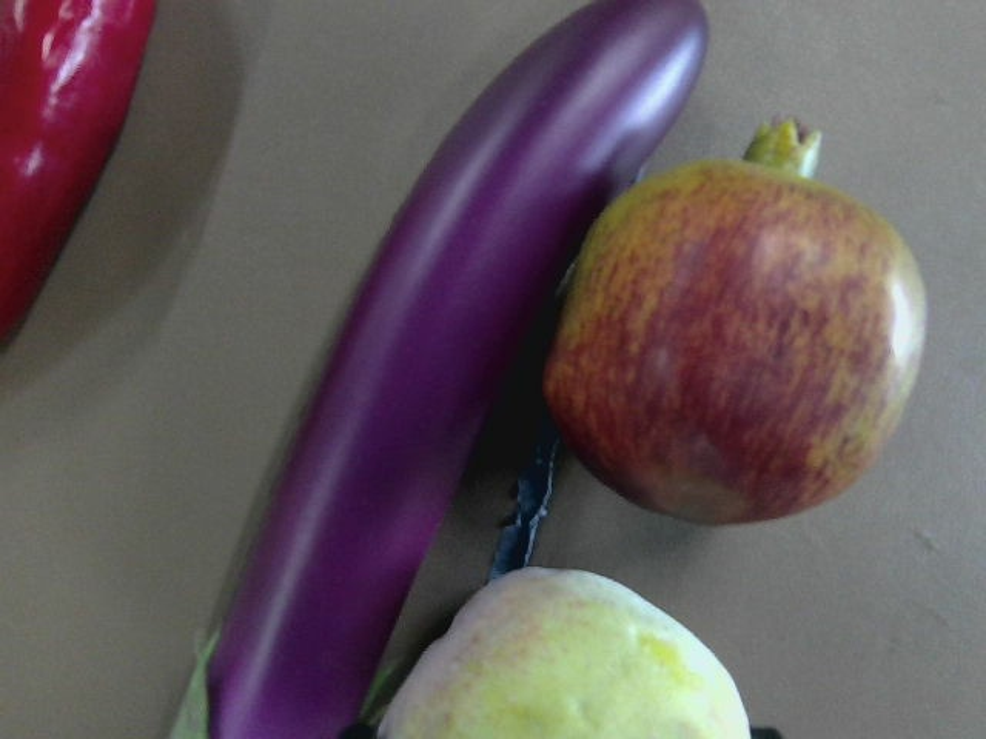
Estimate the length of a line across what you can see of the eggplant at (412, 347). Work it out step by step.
True size ≈ 3.9 cm
Edges: (350, 314), (497, 392)
Size in pixels = √((497 − 350)² + (392 − 314)²) = 166 px
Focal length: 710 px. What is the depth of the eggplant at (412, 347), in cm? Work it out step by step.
Distance from the camera = focal length × true size ÷ size in pixels = 710 × 3.9 ÷ 166 = 16.7 cm
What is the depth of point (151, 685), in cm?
18.2
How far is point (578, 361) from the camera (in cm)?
14.0
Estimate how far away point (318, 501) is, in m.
0.156
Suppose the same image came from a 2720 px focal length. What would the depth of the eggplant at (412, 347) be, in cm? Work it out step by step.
Distance from the camera = focal length × true size ÷ size in pixels = 2720 × 3.9 ÷ 166 = 63.9 cm
